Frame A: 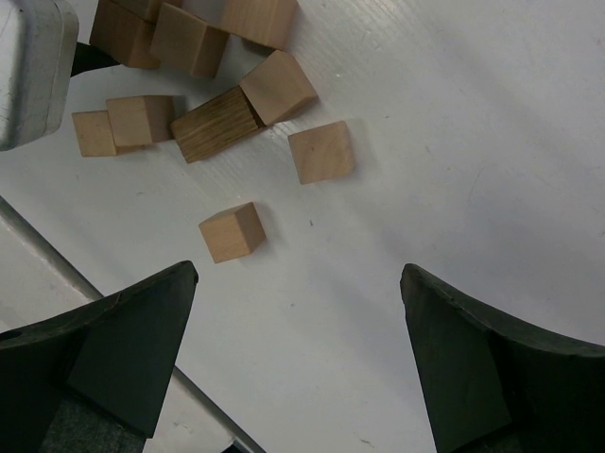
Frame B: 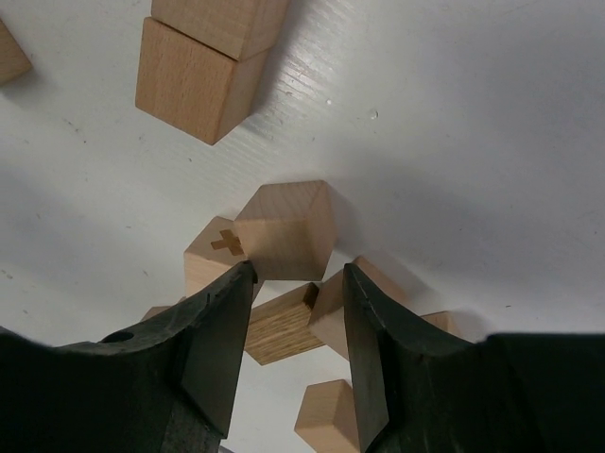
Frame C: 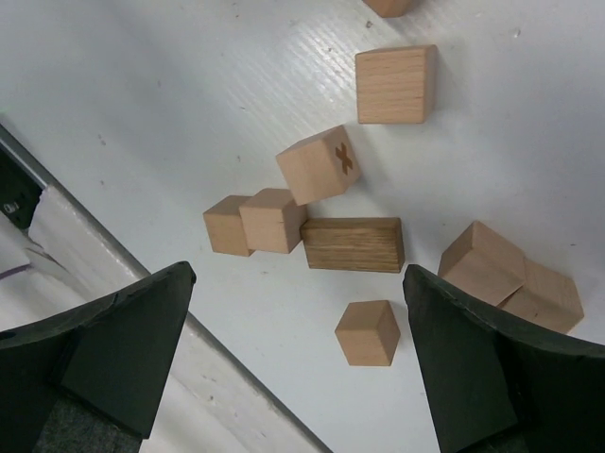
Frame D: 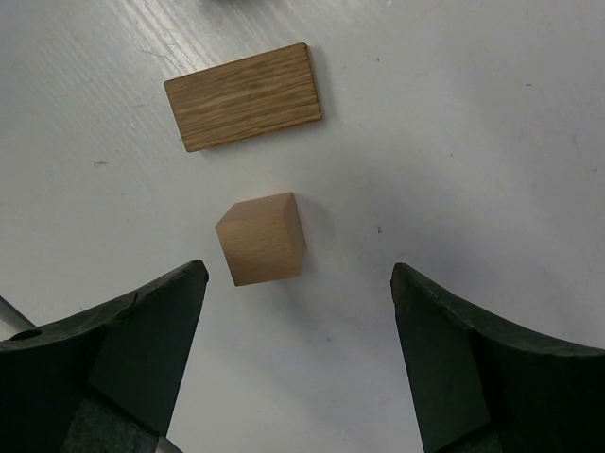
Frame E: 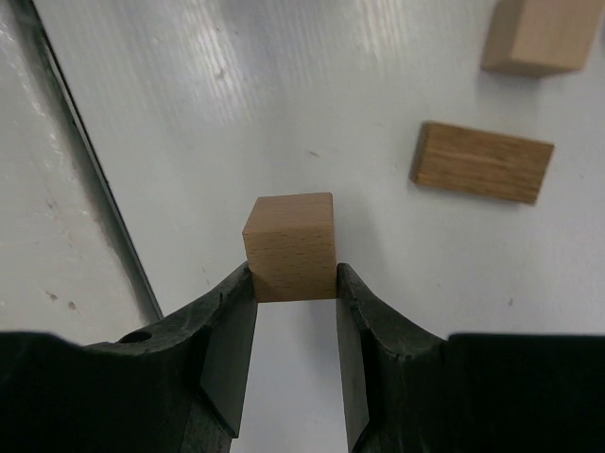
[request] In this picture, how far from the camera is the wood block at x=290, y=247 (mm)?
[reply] approx. 127 mm
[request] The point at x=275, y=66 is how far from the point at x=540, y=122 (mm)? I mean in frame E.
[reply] approx. 132 mm
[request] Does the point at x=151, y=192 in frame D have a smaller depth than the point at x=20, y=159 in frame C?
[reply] yes
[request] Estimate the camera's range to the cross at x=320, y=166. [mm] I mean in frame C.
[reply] approx. 187 mm
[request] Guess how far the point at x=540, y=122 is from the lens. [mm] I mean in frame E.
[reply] approx. 180 mm
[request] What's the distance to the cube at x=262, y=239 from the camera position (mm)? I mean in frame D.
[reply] approx. 152 mm
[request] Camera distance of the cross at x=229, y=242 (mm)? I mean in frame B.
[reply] approx. 166 mm
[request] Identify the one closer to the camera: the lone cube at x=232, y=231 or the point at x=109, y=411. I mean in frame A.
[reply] the point at x=109, y=411
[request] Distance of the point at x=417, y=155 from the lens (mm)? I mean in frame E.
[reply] approx. 186 mm
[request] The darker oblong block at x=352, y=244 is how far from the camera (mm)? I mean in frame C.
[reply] approx. 219 mm
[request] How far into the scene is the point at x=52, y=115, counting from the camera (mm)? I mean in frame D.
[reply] approx. 171 mm
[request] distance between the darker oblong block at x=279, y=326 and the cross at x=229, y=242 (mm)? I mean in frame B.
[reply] approx. 55 mm
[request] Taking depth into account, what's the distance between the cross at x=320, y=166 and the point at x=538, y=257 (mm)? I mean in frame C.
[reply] approx. 123 mm
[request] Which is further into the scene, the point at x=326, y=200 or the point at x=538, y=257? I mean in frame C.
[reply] the point at x=326, y=200
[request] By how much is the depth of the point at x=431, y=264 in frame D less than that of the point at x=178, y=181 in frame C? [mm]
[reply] 93 mm
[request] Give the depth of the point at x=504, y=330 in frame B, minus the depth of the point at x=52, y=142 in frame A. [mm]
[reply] -121 mm
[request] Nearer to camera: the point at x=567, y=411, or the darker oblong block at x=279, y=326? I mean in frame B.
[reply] the point at x=567, y=411
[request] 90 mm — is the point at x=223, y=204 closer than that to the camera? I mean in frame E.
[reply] no
